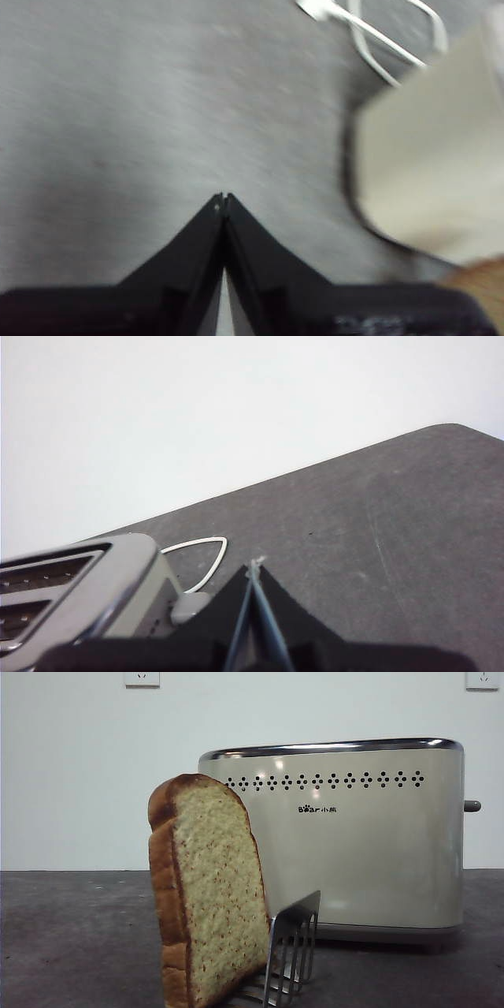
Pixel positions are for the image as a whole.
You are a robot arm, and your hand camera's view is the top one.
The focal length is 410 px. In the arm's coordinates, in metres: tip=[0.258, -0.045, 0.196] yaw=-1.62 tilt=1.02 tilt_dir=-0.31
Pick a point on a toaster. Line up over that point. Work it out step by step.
Toaster: at (432, 168)
Going straight down, the gripper lands at: (119, 310)
Gap right in the image ≈ 0.202 m
Gap up in the image ≈ 0.094 m
Image right, in the arm's axes = (cos(yaw), sin(yaw)) = (cos(-1.62), sin(-1.62)) = (-0.049, -0.999)
Image up, in the arm's axes = (-sin(yaw), cos(yaw)) = (0.999, -0.049)
Move = gap right × image right + gap up × image up = 0.202 × (-0.049, -0.999) + 0.094 × (0.999, -0.049) = (0.084, -0.206) m
Target = tip + move = (0.258, -0.045) + (0.084, -0.206) = (0.342, -0.251) m
Distance to move = √(0.084² + (-0.206)²) = 0.222 m
Lined up before moving (within 0.02 m)? 0.222 ≥ 0.02, so no
